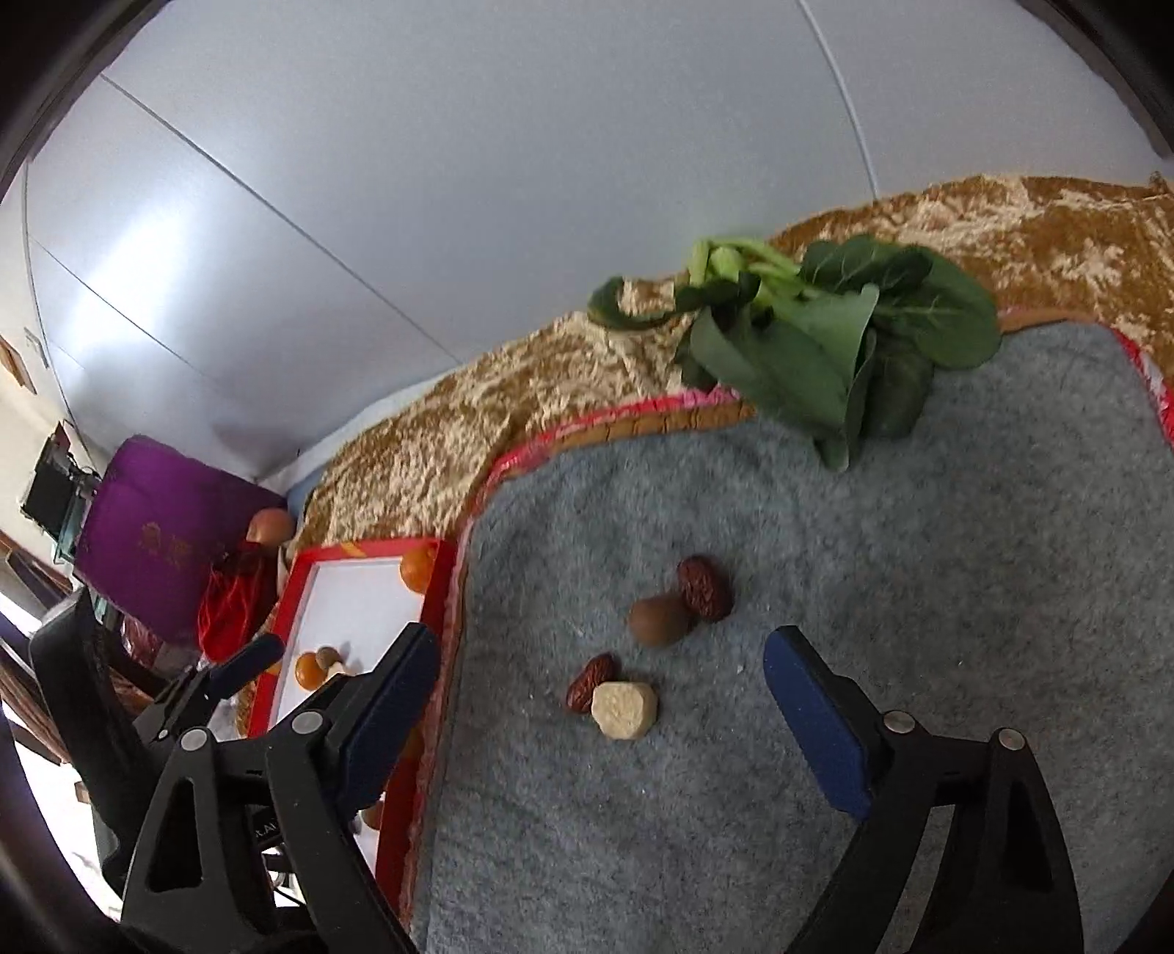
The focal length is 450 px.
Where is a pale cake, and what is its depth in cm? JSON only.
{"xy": [624, 711], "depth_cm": 17.7}
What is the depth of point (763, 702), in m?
0.158
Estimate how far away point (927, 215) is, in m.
0.182
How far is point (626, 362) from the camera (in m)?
0.268
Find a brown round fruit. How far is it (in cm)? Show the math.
Pixel: (658, 619)
Opposite edges: (634, 639), (684, 600)
Apparent size = √((684 - 634)² + (639 - 600)²) = 63 px
Actual size ≈ 2.7 cm
Depth = focal length × actual size / apparent size = 450 × 2.7 / 63 = 19.3 cm
